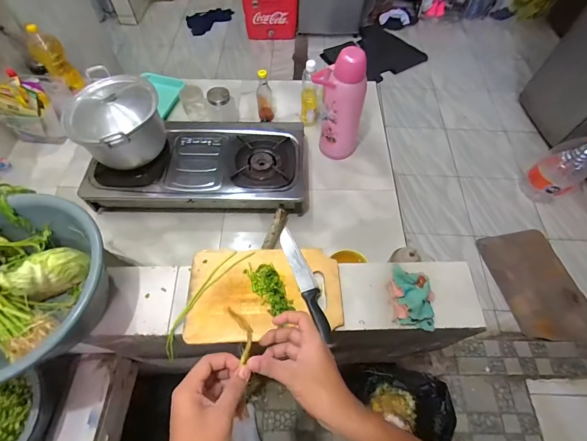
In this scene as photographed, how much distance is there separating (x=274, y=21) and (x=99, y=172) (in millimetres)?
2040

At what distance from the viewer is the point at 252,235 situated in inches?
43.55

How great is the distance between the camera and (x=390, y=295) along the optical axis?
61.5cm

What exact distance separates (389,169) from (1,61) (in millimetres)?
1466

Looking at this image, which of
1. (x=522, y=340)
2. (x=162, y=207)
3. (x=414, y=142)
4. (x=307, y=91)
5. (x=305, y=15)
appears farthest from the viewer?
(x=305, y=15)

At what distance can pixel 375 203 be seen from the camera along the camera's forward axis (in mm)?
1060

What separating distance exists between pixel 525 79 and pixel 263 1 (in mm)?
1875

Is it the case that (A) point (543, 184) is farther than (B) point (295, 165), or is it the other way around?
(A) point (543, 184)

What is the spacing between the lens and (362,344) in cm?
111.6

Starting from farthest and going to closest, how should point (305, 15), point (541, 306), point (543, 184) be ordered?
point (305, 15)
point (543, 184)
point (541, 306)

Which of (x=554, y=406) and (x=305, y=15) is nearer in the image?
(x=554, y=406)

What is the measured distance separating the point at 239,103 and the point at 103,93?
1.873 feet

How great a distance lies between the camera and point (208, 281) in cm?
62.1

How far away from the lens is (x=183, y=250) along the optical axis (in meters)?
0.990

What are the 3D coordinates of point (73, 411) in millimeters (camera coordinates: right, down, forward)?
(-463, 401, 664)

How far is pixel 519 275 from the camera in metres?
1.572

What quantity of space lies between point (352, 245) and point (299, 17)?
2173 mm

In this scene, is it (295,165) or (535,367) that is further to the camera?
(535,367)

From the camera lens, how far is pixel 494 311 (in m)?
1.482

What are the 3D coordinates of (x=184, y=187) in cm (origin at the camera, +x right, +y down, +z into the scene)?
(-34.5, -10.3, 100.1)

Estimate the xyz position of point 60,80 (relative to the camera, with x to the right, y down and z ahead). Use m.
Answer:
(-0.886, -0.531, 1.199)

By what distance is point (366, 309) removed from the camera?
2.001ft

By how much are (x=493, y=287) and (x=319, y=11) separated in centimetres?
217.0
